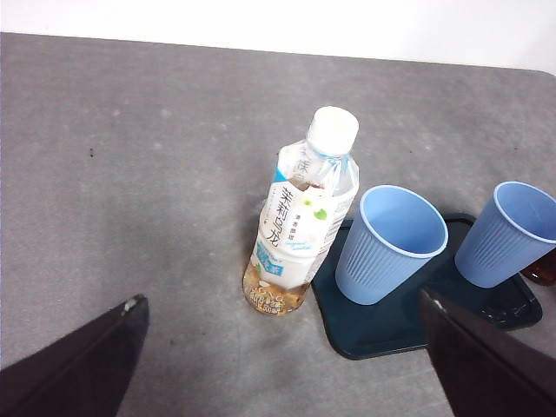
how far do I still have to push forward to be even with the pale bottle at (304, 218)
6.0 inches.

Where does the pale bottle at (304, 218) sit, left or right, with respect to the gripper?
Right.

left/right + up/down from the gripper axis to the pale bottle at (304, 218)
0.5 inches to the right, 1.3 inches down.

